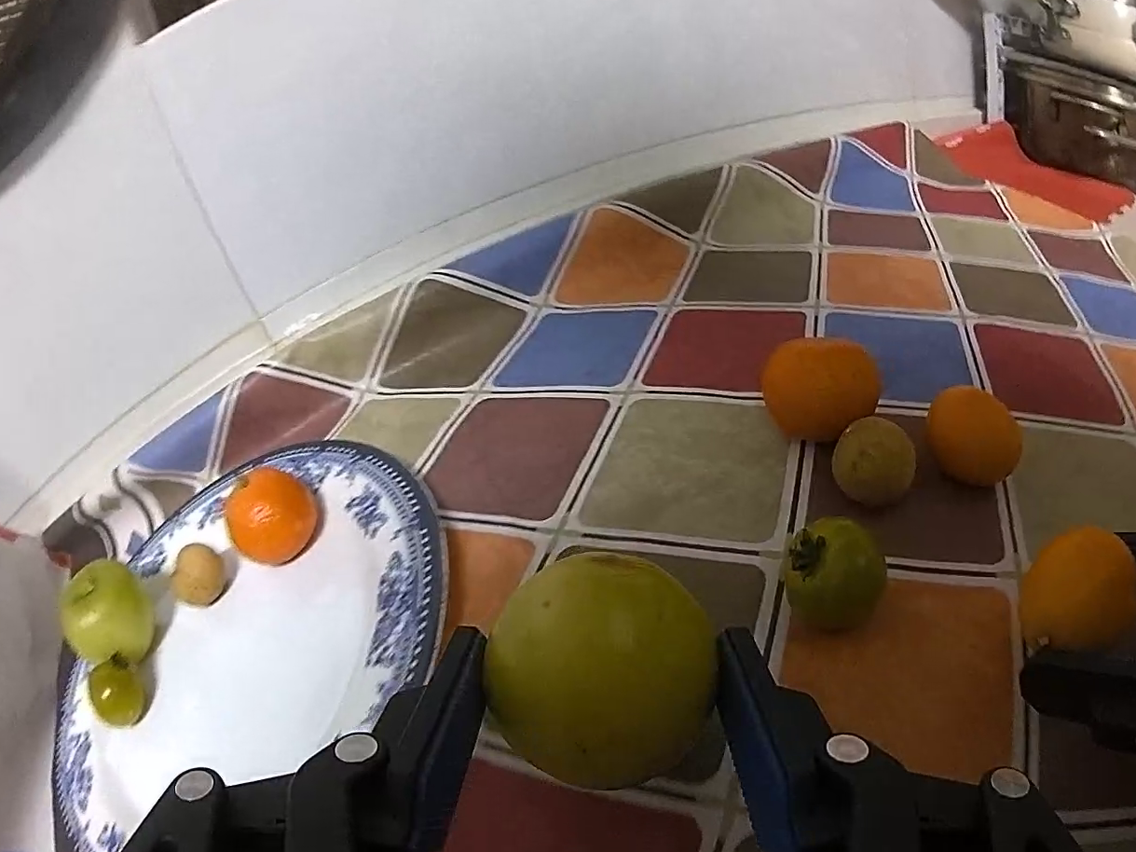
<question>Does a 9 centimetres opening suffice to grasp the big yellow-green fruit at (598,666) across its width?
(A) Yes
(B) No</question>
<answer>A</answer>
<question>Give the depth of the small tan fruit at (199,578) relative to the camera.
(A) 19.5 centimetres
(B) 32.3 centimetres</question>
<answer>A</answer>
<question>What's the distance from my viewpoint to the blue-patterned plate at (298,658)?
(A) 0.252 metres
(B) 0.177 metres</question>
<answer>B</answer>
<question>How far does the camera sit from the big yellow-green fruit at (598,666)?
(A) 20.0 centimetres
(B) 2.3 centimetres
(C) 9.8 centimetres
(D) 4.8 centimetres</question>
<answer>C</answer>
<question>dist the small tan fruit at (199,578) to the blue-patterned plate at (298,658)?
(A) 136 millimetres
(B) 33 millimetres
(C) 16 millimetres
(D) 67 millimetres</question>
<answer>D</answer>
